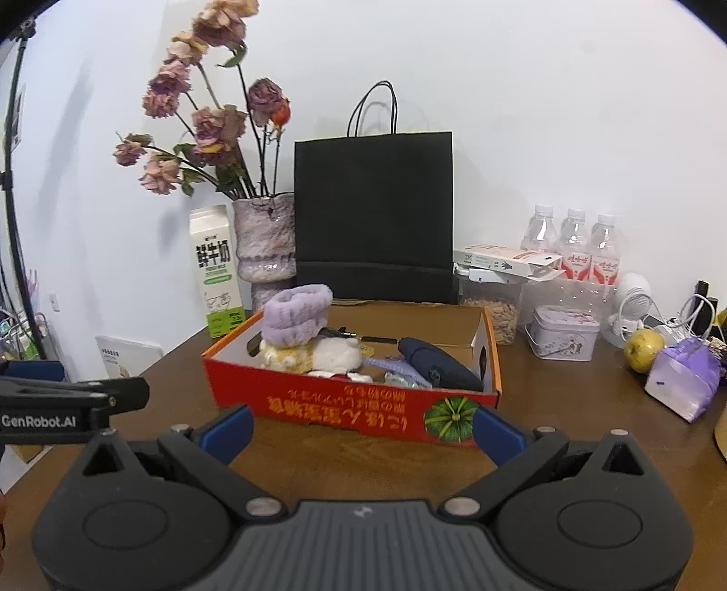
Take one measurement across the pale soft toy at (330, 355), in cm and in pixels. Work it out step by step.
True size ≈ 6.4 cm
Edges: (312, 355), (362, 355)
Apparent size = 362 − 312 = 50 px
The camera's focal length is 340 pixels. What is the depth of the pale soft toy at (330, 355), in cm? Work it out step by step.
Distance = focal length × true size ÷ apparent size = 340 × 6.4 ÷ 50 = 43.5 cm
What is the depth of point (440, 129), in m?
0.49
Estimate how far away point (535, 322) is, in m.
0.48
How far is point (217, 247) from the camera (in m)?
0.52
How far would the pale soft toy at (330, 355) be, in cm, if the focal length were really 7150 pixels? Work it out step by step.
Distance = focal length × true size ÷ apparent size = 7150 × 6.4 ÷ 50 = 915.2 cm
